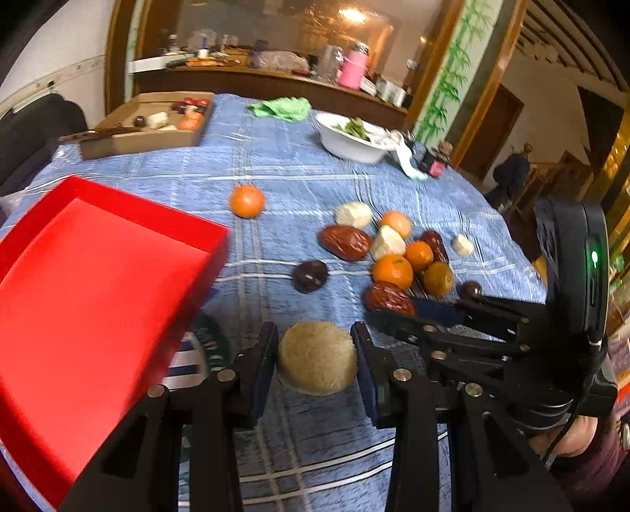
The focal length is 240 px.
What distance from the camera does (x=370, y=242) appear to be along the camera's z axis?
213 millimetres

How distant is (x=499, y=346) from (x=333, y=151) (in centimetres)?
37.2

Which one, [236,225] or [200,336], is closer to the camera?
[200,336]

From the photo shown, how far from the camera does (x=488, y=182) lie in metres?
3.48

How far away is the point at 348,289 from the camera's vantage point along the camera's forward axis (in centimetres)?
19.8

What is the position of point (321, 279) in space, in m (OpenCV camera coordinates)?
(0.005, 0.011, 0.182)

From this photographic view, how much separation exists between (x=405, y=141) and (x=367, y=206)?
322 millimetres

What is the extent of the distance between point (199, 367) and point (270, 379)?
6.7 centimetres

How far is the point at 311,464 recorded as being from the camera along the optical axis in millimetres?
104

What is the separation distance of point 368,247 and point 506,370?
0.15 metres

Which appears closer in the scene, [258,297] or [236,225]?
[258,297]

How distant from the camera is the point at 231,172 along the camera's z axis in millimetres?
272

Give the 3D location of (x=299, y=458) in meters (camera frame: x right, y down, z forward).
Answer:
(-0.008, 0.110, 0.106)

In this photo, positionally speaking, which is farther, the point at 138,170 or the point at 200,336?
the point at 138,170

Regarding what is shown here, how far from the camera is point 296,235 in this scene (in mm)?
228

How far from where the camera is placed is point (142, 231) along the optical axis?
0.18 m

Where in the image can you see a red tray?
(91, 299)

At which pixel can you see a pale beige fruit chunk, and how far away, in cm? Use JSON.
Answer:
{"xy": [318, 362], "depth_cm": 9.3}

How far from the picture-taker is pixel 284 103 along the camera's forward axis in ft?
1.56
